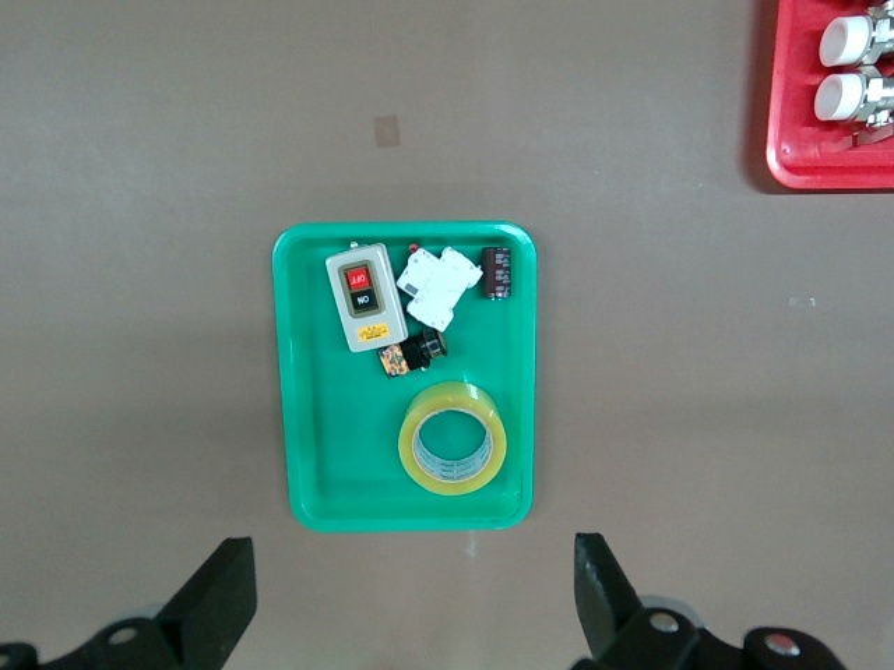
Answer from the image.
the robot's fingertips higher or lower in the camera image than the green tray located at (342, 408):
Lower
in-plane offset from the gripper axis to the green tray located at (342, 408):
Left: 11.0cm and down: 4.9cm
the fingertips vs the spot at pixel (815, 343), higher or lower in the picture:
Lower
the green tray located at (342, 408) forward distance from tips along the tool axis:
42.8cm
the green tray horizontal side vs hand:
Left
